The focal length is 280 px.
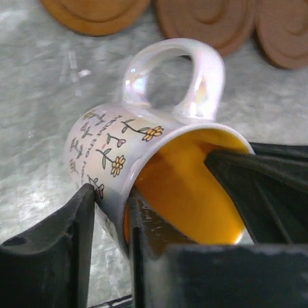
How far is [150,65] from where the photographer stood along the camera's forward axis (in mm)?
173

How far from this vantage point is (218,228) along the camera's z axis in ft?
0.577

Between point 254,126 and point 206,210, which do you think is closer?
point 206,210

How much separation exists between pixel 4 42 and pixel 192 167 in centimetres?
18.8

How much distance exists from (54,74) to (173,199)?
15.5cm

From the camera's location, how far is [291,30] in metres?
0.318

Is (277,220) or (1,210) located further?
(1,210)

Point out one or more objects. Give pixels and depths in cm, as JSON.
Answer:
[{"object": "cup", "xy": [109, 144], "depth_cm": 14.1}]

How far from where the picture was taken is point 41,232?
7.8 cm

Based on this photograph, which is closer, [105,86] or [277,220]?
[277,220]

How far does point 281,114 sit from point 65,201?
0.877ft

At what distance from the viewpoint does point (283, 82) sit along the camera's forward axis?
0.337 m

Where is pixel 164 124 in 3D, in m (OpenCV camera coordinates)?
(0.005, -0.014, 0.132)

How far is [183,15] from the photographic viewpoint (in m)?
0.268

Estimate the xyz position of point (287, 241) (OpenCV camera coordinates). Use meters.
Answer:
(0.060, 0.039, 0.132)

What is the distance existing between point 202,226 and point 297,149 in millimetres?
74

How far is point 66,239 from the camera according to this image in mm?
74

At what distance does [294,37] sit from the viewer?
0.319m
